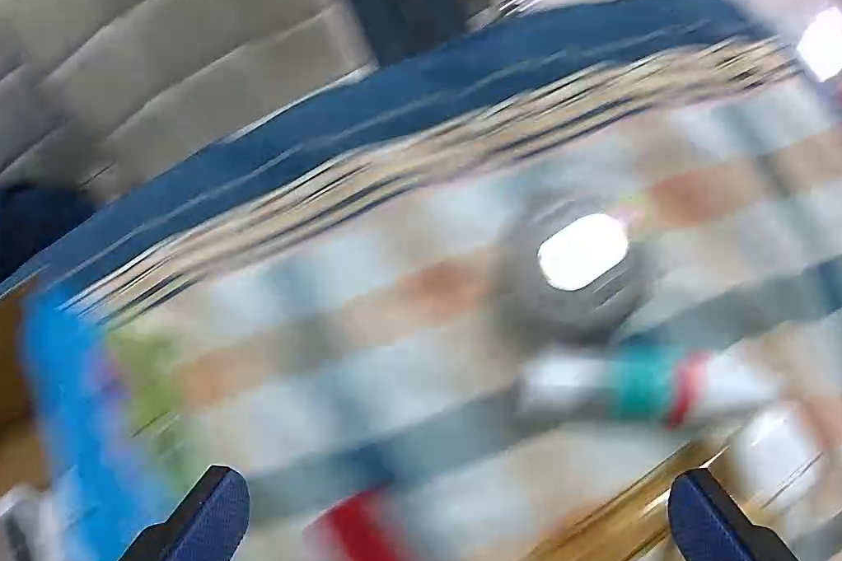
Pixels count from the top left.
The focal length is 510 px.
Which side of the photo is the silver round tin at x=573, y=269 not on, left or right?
left
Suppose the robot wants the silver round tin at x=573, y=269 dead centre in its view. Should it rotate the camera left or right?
right
